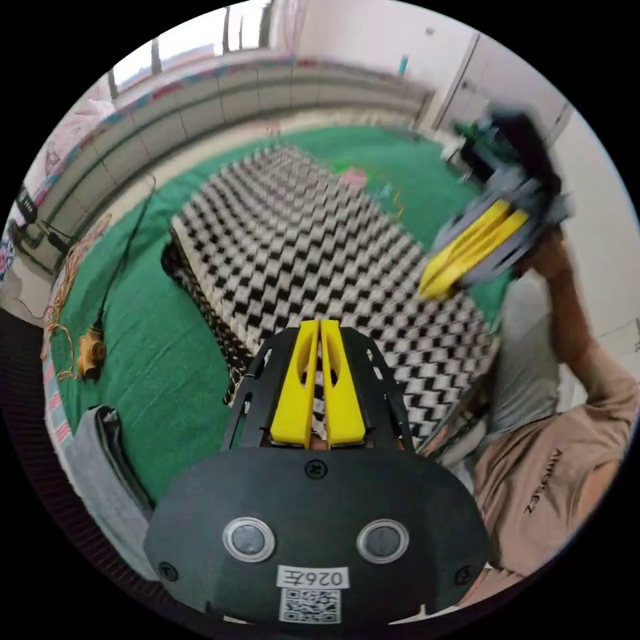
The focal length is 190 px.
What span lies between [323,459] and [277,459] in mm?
14

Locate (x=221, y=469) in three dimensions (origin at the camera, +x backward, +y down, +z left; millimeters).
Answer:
(-43, 45, 32)

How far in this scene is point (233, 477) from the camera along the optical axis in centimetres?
4.2

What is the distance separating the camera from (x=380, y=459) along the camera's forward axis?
0.159ft

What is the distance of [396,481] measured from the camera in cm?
4.2

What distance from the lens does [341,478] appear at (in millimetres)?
44

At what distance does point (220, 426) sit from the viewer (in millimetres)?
202

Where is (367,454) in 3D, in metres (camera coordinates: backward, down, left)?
(-0.050, 0.040, -0.013)

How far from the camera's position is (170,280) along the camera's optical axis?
0.248 metres

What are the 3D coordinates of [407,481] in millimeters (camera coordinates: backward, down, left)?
(-42, 47, -25)

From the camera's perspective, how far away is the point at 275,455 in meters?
0.049

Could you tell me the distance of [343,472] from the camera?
0.149 feet

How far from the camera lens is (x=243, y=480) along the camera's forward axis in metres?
0.041
